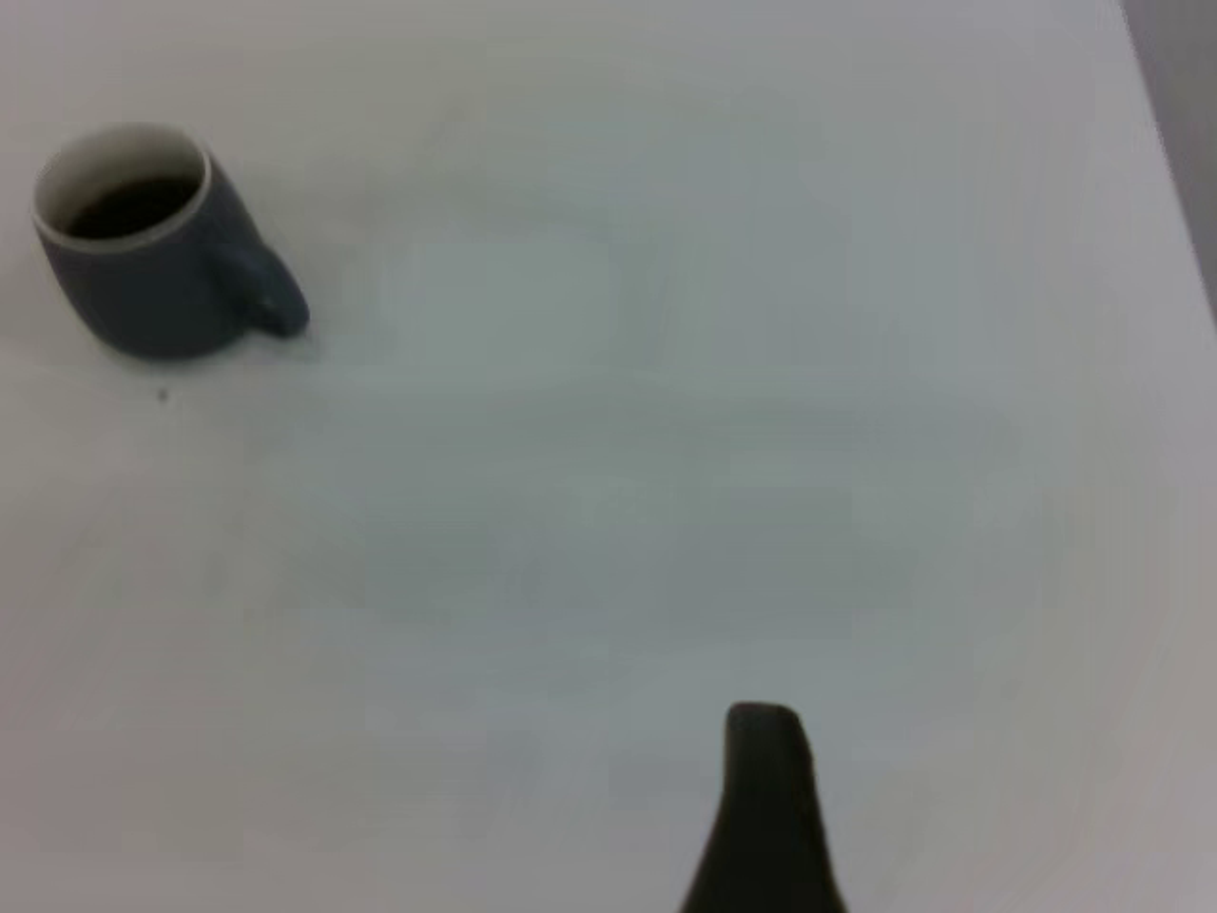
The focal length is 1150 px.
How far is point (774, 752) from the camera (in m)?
0.113
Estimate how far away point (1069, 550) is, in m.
0.527
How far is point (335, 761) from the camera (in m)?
0.477
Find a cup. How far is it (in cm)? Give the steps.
Pixel: (151, 269)
Edge pixels: (74, 310), (242, 202)
Span in the image = sqrt((242 - 74)^2 + (310 - 202)^2) = 200 px
Actual span: about 9.7 cm
Distance = focal length * actual span / span in the image = 1150 * 9.7 / 200 = 55.8 cm
